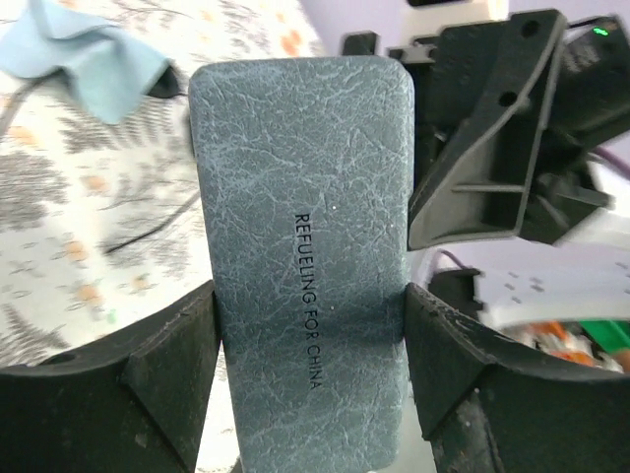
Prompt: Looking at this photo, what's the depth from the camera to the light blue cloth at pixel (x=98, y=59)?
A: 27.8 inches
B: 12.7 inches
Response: B

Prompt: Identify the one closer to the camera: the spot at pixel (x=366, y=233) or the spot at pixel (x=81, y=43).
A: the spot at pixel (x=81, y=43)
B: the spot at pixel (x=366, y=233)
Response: B

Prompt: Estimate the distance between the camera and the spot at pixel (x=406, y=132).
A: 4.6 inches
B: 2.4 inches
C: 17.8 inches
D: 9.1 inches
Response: A

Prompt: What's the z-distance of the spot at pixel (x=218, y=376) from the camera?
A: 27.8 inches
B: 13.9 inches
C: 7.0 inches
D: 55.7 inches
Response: B

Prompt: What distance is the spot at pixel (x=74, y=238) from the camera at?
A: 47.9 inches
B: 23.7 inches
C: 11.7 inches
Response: C

